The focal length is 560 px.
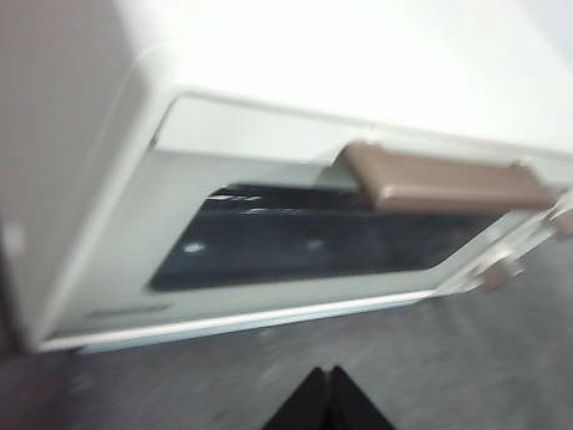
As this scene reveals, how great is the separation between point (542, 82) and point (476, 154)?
122 millimetres

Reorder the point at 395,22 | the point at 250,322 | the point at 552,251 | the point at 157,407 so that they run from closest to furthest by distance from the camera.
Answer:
the point at 395,22
the point at 157,407
the point at 250,322
the point at 552,251

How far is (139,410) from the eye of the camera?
310 mm

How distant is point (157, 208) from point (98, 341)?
112 millimetres

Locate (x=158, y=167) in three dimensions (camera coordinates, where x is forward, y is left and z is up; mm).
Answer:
(193, 42, 16)

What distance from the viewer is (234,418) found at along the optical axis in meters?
0.335

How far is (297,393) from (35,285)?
0.609 feet

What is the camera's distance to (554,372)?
1.763ft

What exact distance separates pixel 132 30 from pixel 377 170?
9.6 centimetres

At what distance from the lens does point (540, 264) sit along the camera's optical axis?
662 millimetres

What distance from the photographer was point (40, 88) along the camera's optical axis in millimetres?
239

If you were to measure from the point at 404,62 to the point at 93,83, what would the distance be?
0.133 metres

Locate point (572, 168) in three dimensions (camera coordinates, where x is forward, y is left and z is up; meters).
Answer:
(0.327, -0.170, 0.028)

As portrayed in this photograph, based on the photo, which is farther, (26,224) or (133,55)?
(26,224)

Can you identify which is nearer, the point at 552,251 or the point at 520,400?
the point at 520,400

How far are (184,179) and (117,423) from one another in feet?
0.539

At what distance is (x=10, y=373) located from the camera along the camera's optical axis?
29.1 centimetres

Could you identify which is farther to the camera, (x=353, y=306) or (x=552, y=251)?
(x=552, y=251)

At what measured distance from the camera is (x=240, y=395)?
1.136 ft

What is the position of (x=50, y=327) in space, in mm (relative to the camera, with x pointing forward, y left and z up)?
(264, 107, -51)

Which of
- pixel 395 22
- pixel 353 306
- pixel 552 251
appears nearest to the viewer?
pixel 395 22

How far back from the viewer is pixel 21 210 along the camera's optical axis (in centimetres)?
26.8

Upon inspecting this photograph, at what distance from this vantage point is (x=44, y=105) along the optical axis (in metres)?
0.235
